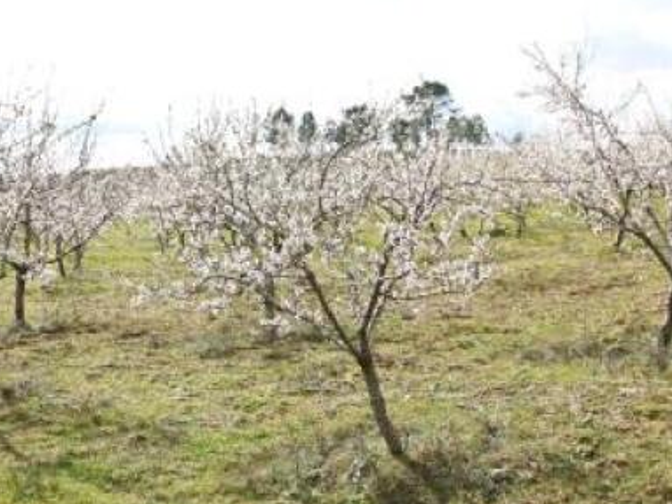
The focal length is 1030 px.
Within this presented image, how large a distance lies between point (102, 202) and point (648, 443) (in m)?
25.6

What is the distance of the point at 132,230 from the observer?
2416 inches

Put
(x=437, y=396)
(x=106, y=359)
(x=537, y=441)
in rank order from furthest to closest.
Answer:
(x=106, y=359) → (x=437, y=396) → (x=537, y=441)

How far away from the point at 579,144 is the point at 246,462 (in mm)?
10768

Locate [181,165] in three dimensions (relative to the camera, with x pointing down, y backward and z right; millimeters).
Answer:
(-2439, -28922, -4379)

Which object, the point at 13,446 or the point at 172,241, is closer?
the point at 13,446

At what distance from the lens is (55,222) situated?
3062 centimetres

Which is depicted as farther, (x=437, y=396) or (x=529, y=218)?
(x=529, y=218)

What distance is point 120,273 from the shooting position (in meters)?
39.1

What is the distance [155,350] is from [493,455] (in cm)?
1074

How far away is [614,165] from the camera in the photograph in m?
20.0

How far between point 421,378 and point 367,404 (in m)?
1.96

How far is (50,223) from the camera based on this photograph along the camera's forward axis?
30118mm

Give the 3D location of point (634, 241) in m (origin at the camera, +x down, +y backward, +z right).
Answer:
(-0.36, -36.08, 10.29)

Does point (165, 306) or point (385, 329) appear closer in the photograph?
point (385, 329)

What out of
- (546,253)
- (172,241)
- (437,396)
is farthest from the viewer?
(172,241)

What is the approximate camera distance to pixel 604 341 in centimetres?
1994

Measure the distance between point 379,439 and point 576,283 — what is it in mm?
15017

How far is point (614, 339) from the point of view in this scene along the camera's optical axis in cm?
1997

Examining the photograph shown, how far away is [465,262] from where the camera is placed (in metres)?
14.2

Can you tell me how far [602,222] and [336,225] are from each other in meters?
7.38

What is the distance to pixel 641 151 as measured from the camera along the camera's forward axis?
2513cm

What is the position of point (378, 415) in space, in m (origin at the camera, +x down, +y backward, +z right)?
(2.17, -13.69, 0.56)
